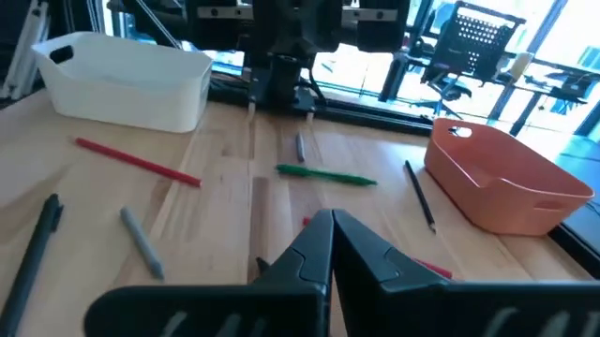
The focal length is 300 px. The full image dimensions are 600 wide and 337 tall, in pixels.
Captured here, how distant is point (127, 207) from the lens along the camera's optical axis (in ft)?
0.941

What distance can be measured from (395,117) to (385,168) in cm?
22.8

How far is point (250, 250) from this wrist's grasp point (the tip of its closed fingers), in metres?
0.187

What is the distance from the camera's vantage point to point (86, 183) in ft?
0.985

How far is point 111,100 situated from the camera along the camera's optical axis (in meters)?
0.387

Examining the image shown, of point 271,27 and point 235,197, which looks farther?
point 235,197

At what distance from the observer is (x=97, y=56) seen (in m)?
0.467

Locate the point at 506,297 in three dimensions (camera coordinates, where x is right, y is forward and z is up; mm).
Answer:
(23, 35, -15)

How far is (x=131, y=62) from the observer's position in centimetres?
47.7

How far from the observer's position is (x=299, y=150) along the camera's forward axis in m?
0.455

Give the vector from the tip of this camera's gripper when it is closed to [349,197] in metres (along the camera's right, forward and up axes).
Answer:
(0.044, 0.275, -0.018)

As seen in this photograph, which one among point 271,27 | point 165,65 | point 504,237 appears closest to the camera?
point 271,27

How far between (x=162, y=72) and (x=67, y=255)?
1.113 feet

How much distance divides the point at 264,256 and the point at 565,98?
3.098m

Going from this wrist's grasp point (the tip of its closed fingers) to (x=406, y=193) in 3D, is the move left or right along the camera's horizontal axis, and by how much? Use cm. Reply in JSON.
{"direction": "right", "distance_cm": 13.0}

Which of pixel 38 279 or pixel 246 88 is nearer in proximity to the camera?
pixel 38 279

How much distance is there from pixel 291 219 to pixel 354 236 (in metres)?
0.248

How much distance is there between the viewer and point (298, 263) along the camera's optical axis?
0.217ft

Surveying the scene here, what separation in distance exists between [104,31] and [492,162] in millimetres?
683

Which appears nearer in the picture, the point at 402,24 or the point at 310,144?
the point at 402,24

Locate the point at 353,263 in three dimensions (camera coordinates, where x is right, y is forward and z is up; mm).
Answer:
(12, 74, -23)

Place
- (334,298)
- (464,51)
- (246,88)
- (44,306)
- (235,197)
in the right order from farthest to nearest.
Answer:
(464,51)
(246,88)
(235,197)
(334,298)
(44,306)

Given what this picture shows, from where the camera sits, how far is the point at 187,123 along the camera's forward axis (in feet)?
1.391

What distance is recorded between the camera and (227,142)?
432 mm

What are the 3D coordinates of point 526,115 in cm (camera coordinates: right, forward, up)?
(205.4, 280.8, 49.8)

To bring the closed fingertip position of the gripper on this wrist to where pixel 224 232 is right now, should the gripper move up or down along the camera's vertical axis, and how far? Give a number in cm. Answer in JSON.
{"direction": "down", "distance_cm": 4.2}

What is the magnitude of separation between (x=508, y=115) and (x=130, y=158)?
412.5 centimetres
